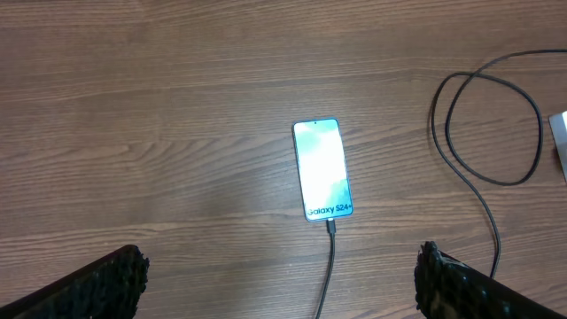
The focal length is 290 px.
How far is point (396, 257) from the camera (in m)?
0.452
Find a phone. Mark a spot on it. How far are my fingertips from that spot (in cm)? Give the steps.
Where the fingertips would meet: pixel (281, 261), depth ≈ 9.5 cm
Phone: pixel (320, 151), depth ≈ 46.1 cm
Forward = object depth - fingertip depth = 46.1 - 9.5 = 36.6 cm
Right of the fingertips ≈ 5.8 cm
Down from the fingertips ≈ -4.6 cm
Total distance = √(forward² + right² + down²) = √(36.6² + 5.8² + (-4.6)²) = 37.3 cm
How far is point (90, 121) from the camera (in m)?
0.447
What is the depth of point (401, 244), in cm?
45.6
